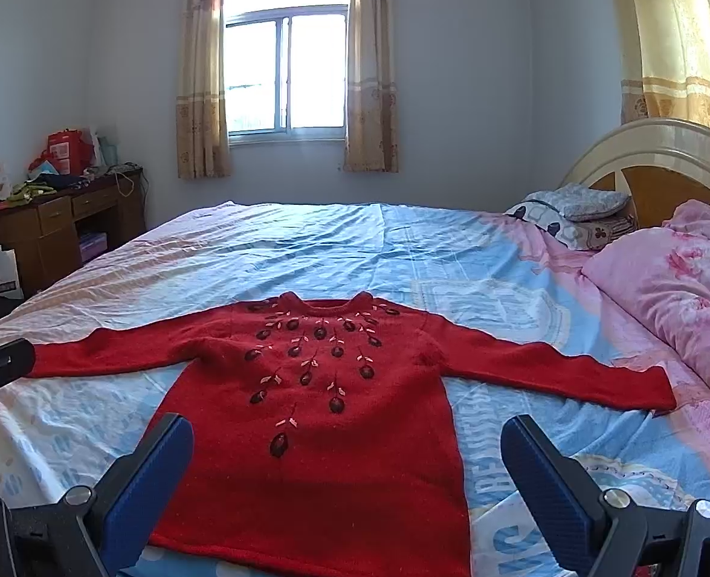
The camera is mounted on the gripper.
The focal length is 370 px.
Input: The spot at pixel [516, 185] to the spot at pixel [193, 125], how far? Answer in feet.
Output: 7.2
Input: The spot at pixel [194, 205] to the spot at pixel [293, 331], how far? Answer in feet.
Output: 7.3
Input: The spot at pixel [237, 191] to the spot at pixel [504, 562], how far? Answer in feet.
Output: 8.2
